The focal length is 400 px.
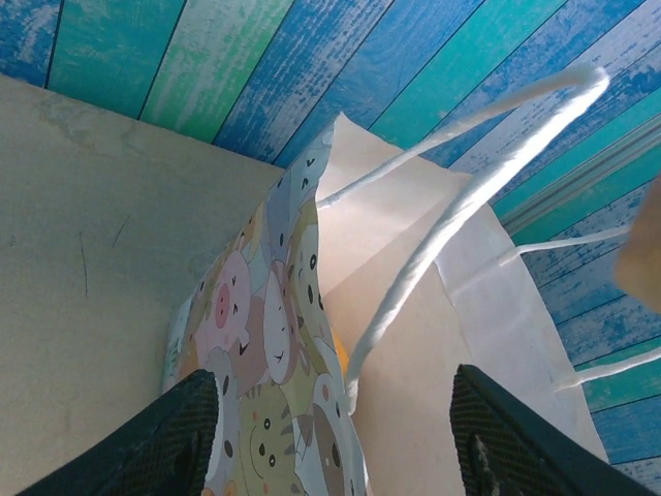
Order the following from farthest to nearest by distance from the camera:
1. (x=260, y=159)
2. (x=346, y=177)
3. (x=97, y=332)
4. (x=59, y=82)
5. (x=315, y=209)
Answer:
(x=260, y=159), (x=59, y=82), (x=97, y=332), (x=346, y=177), (x=315, y=209)

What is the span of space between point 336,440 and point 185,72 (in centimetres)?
45.9

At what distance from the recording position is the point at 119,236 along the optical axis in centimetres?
38.4

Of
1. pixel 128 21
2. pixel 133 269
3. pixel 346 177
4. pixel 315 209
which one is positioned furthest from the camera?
pixel 128 21

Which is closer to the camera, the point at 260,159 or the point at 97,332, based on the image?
the point at 97,332

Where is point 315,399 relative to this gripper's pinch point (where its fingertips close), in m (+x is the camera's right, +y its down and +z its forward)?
(-0.007, 0.020, 0.046)

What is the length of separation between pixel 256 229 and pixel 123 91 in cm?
35.8

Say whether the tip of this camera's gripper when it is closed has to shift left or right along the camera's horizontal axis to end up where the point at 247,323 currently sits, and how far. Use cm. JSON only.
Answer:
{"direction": "left", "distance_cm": 4.4}

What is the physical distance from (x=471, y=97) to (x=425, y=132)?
0.082m

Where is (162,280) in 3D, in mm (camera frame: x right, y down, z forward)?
(-164, 31, 388)

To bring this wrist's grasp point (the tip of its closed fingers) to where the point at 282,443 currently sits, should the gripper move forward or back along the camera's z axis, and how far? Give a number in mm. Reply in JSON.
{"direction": "forward", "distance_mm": 65}

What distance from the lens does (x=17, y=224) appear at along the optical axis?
334 mm

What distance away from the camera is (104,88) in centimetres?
45.3

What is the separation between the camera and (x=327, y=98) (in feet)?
1.754

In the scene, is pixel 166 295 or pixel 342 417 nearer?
pixel 342 417

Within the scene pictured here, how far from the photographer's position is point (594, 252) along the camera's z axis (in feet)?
2.475

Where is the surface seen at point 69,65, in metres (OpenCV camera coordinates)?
(-0.279, -0.194, 0.423)

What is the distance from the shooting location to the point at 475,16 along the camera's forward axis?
479 millimetres

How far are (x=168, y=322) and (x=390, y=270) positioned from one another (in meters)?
0.211

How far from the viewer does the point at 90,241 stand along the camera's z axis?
36.4 centimetres

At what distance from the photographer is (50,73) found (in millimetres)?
425

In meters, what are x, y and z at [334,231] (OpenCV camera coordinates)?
(0.001, -0.011, 0.278)

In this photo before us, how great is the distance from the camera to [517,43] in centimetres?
52.2

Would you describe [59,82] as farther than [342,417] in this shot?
Yes

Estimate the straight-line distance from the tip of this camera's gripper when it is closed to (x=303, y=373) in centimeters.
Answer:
6.1

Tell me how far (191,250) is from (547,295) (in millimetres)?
703

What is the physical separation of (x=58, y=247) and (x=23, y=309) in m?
0.062
